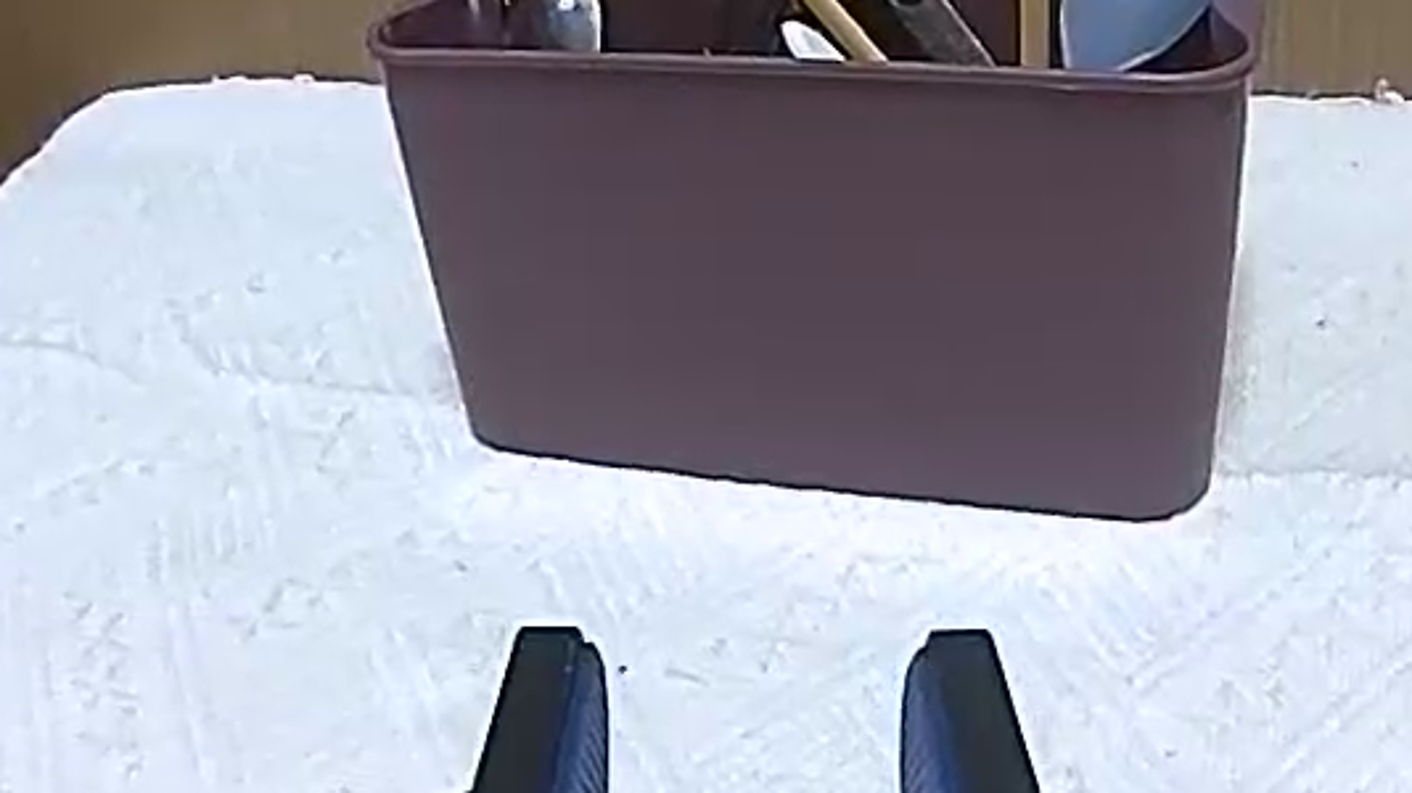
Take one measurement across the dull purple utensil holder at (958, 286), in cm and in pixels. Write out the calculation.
Actual span ≈ 17.9 cm
Opposite edges: (410, 194), (1237, 238)
Span in pixels = √((1237 − 410)² + (238 − 194)²) = 828 px
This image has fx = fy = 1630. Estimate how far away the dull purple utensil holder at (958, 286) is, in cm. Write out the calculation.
Depth = focal length × actual span ÷ span in pixels = 1630 × 17.9 ÷ 828 = 35.2 cm
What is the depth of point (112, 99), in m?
0.620
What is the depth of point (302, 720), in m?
0.318
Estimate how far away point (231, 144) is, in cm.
56.9
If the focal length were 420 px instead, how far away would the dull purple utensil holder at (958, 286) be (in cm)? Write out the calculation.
Depth = focal length × actual span ÷ span in pixels = 420 × 17.9 ÷ 828 = 9.1 cm
